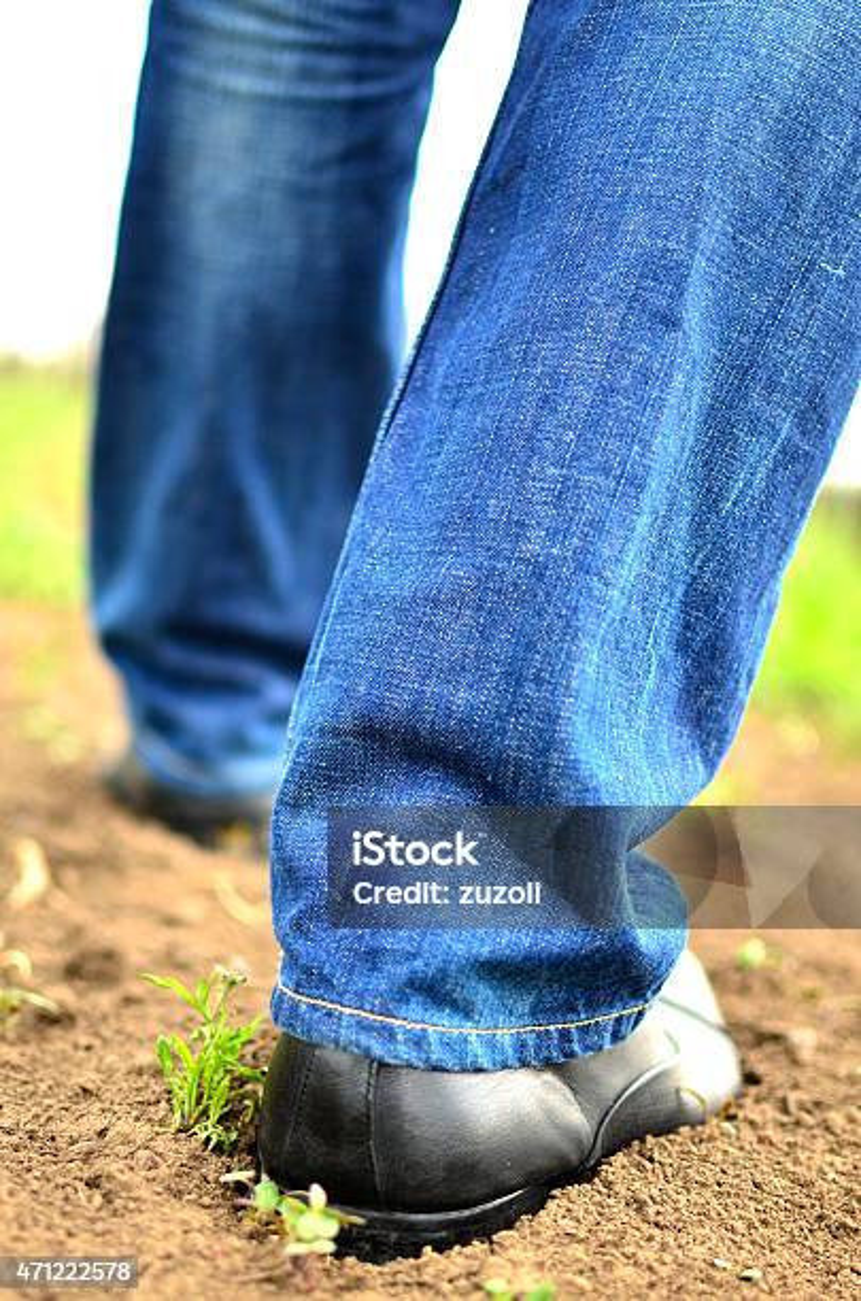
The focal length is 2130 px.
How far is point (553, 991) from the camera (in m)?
0.869
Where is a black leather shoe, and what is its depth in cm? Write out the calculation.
Position in the image: (483, 1123)
Endpoints: (271, 1174), (734, 1063)
Size in the image = √((734 - 271)² + (1174 - 1063)²) = 476 px
Physical size ≈ 19.4 cm
Distance = focal length · physical size / size in the image = 2130 · 19.4 / 476 = 86.8 cm
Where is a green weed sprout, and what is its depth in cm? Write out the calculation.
Position in the image: (209, 1061)
Endpoints: (200, 981), (222, 1151)
Size in the image = √((222 - 200)² + (1151 - 981)²) = 171 px
Physical size ≈ 7.5 cm
Distance = focal length · physical size / size in the image = 2130 · 7.5 / 171 = 93.4 cm
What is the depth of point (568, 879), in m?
0.872
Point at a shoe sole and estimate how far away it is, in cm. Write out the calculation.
Position in the image: (521, 1202)
Endpoints: (343, 1253), (734, 1091)
Size in the image = √((734 - 343)² + (1253 - 1091)²) = 423 px
Physical size ≈ 17.3 cm
Distance = focal length · physical size / size in the image = 2130 · 17.3 / 423 = 87.1 cm
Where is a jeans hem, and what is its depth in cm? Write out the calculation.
Position in the image: (451, 1038)
Endpoints: (277, 1025), (626, 1038)
Size in the image = √((626 - 277)² + (1038 - 1025)²) = 349 px
Physical size ≈ 14.0 cm
Distance = focal length · physical size / size in the image = 2130 · 14.0 / 349 = 85.4 cm
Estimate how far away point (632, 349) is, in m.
0.847
